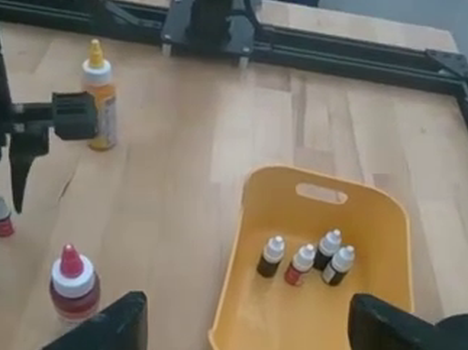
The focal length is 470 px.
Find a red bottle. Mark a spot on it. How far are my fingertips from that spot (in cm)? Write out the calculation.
Where the fingertips would meet: at (246, 325), depth ≈ 10.9 cm
Red bottle: at (76, 279), depth ≈ 30.7 cm
Forward = object depth - fingertip depth = 30.7 - 10.9 = 19.8 cm
Right of the fingertips ≈ -9.2 cm
Down from the fingertips ≈ 0.4 cm
Distance = sqrt(forward^2 + right^2 + down^2) = sqrt(19.8^2 + (-9.2)^2 + 0.4^2) = 21.8 cm
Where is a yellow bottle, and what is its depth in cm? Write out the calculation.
Pixel: (97, 70)
Edge pixels: (97, 41), (101, 149)
Size in pixels = sqrt((101 - 97)^2 + (149 - 41)^2) = 108 px
True size ≈ 11.1 cm
Depth = focal length * true size / size in pixels = 470 * 11.1 / 108 = 48.3 cm
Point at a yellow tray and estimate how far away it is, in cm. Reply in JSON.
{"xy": [276, 308], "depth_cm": 42.2}
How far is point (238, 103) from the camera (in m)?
0.602
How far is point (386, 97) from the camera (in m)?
0.653
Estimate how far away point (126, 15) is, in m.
0.650
